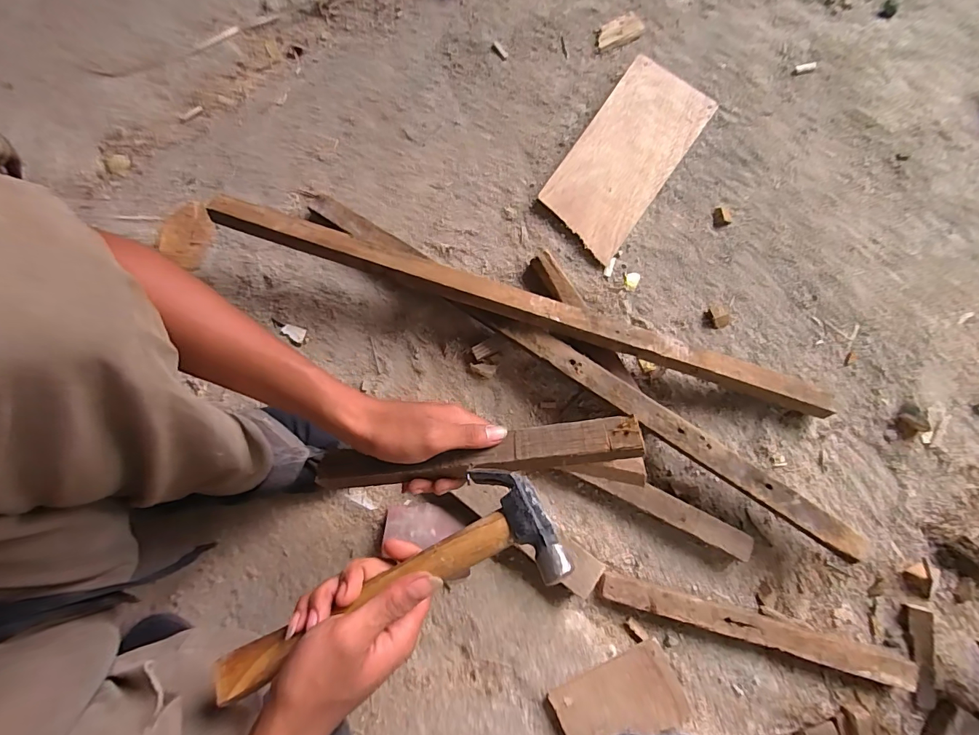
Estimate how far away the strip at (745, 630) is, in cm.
46.7
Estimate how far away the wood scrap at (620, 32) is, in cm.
63.7
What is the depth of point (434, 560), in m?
0.280
